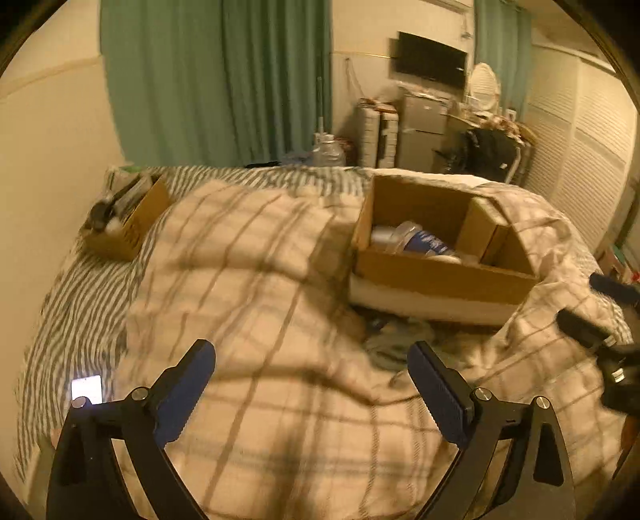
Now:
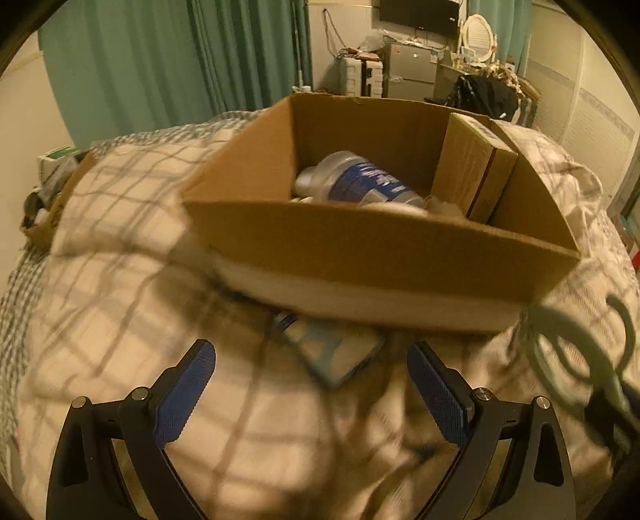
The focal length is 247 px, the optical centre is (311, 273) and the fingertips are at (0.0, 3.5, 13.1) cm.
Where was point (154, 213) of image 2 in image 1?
[285, 245]
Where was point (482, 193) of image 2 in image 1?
[489, 249]
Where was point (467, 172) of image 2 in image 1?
[480, 237]
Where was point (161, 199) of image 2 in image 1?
[286, 236]
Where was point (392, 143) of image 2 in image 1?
[433, 214]
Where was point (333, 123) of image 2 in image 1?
[398, 199]
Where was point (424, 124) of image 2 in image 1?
[453, 203]
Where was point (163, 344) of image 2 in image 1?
[318, 335]
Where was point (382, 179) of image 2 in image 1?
[434, 242]
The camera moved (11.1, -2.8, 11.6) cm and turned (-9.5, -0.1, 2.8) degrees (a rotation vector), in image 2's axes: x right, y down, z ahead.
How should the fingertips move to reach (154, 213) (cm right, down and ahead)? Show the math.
Match in image 1: (285, 245)
Lens distortion: too large to triangulate
Depth ≈ 19.1 cm
Right of the camera ≈ -14.6 cm
Down from the camera ≈ -5.7 cm
From the fingertips = (right, down, depth) - fingertips = (-14.6, -5.7, 19.1) - (0.0, 3.5, 13.1) = (-14.6, -9.2, 6.0) cm
Between the fingers? no
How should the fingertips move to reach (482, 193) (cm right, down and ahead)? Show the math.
Match in image 1: (489, 249)
Lens distortion: too large to triangulate
Depth ≈ 15.7 cm
Right of the camera ≈ 13.9 cm
Down from the camera ≈ -6.5 cm
From the fingertips = (right, down, depth) - fingertips = (13.9, -6.5, 15.7) - (0.0, 3.5, 13.1) = (13.9, -10.0, 2.6) cm
Between the fingers? no
